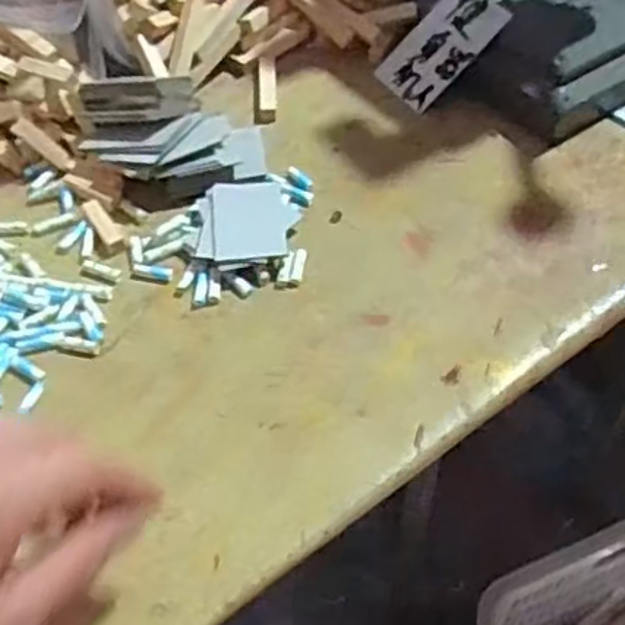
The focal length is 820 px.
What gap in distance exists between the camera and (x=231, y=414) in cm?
41.1

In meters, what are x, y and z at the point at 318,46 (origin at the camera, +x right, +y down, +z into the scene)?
(0.004, -0.192, 0.592)

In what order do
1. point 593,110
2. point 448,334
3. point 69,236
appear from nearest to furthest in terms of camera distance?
point 448,334 → point 69,236 → point 593,110

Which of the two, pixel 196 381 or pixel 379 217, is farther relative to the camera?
pixel 379 217

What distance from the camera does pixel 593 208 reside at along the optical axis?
0.488 meters

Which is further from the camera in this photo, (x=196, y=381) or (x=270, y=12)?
(x=270, y=12)

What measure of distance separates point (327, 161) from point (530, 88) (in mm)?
136

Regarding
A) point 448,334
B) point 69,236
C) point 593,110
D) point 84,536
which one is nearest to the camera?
point 84,536

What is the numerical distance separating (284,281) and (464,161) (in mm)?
148

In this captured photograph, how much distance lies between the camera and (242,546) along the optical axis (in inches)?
14.43

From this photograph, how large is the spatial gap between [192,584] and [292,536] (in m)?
0.049

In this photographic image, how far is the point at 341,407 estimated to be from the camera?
0.413 m

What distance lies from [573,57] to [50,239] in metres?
0.341

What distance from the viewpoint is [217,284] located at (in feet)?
1.500

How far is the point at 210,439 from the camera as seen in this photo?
1.321 feet

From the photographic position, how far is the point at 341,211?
49.5 centimetres

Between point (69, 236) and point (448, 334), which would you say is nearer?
point (448, 334)

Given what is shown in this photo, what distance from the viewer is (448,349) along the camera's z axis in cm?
43.1

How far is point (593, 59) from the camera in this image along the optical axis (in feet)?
1.700

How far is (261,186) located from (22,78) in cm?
16.9

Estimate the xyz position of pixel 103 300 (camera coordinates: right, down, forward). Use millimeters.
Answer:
(-117, -7, 453)

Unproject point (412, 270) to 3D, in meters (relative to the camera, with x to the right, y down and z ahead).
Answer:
(0.057, -0.024, 0.469)

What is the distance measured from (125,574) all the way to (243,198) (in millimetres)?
227
